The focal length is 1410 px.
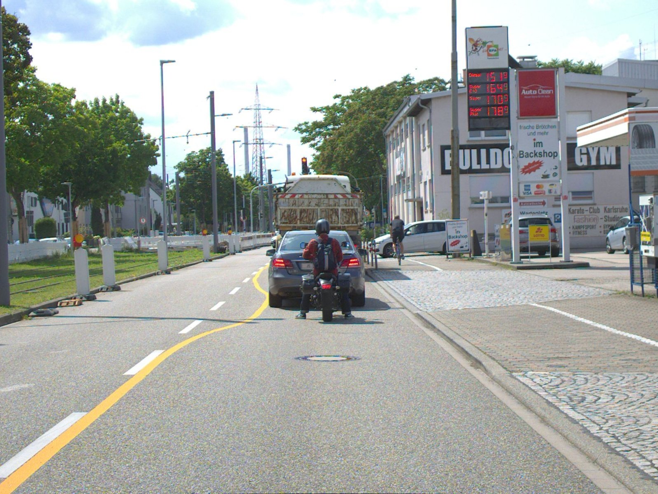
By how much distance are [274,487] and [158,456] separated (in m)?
1.42

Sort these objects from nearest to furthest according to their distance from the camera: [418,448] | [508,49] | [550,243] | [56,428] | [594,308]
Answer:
[418,448], [56,428], [594,308], [508,49], [550,243]

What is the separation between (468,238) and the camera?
52.5 metres

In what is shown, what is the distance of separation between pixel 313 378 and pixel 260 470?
540cm

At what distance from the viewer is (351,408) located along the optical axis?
11.7m

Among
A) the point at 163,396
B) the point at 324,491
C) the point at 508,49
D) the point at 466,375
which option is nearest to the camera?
the point at 324,491

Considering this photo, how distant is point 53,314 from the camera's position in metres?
27.3

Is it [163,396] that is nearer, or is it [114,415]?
[114,415]

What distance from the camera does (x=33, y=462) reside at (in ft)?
29.6

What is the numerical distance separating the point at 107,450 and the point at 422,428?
97.6 inches

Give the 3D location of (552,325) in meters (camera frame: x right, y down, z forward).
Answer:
(3.17, 1.10, 19.99)

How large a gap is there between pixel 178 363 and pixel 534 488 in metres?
8.04

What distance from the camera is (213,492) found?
26.4ft

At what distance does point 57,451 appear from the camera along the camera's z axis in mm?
9383

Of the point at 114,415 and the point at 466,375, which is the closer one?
the point at 114,415

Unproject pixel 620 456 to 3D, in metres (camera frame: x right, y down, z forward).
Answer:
(1.88, 1.34, 9.08)

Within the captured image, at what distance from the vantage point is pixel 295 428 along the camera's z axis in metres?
10.5

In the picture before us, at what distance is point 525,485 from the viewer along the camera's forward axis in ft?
27.0

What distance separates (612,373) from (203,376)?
407 centimetres

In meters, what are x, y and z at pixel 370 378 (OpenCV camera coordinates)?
(0.42, 1.31, 14.07)

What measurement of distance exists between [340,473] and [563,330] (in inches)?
432

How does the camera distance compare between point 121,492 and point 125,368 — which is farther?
point 125,368

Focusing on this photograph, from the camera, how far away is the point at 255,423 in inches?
425
